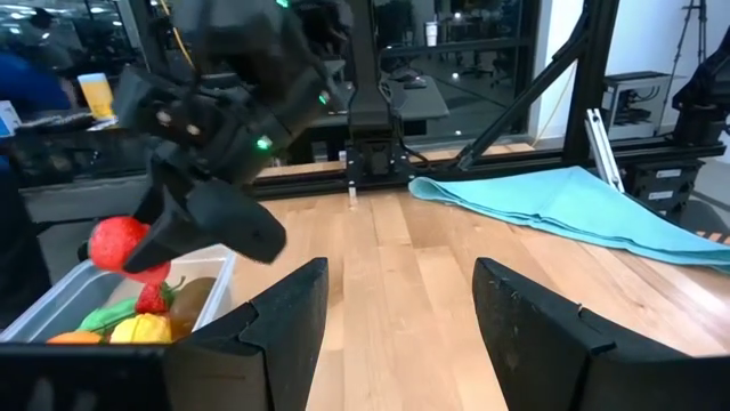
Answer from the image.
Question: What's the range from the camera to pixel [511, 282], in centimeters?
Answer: 8.5 cm

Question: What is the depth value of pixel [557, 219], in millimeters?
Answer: 506 mm

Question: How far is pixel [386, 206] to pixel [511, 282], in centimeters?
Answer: 52.6 cm

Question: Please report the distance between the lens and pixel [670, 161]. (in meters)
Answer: 0.671 m

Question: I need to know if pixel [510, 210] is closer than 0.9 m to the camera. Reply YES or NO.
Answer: YES

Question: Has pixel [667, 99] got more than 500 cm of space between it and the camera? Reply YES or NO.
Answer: NO

